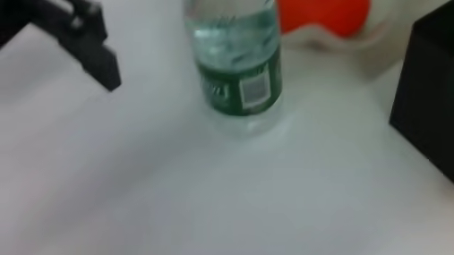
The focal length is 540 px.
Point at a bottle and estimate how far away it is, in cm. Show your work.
Location: (230, 12)
Endpoints: (184, 22), (276, 11)
Span in the image = sqrt((276 - 184)**2 + (22 - 11)**2) = 93 px
True span ~ 5.5 cm
Depth = focal length * true span / span in the image = 540 * 5.5 / 93 = 31.9 cm
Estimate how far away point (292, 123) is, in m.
0.41
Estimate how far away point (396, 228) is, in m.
0.37
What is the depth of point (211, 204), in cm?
37.8
